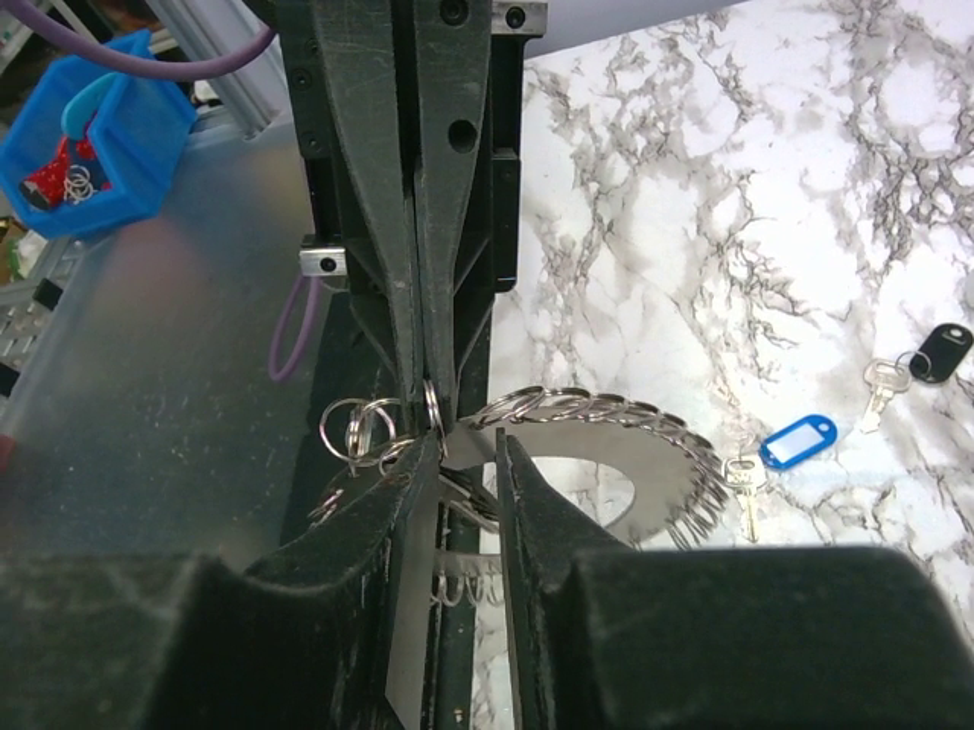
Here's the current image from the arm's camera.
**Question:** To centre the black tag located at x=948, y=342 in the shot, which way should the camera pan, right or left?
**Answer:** Right.

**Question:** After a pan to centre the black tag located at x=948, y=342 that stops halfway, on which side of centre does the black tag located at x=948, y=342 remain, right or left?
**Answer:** Right.

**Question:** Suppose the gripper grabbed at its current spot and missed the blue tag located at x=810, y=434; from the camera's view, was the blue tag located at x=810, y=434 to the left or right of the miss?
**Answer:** Right.

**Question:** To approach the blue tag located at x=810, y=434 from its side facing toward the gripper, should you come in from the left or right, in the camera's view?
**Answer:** Left.

